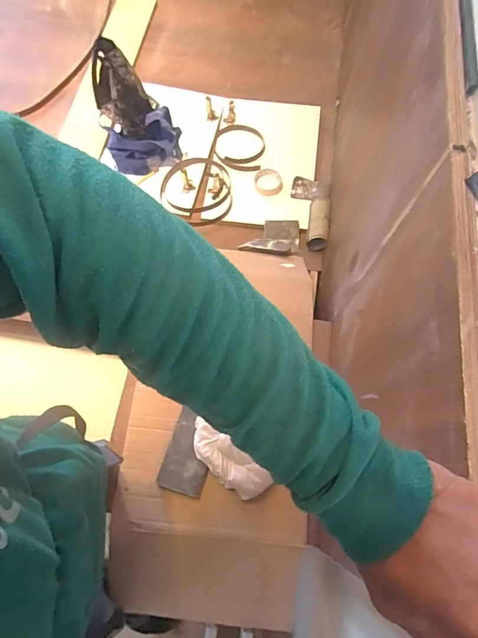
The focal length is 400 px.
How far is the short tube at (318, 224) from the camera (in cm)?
114.2
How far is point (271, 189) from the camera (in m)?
1.216
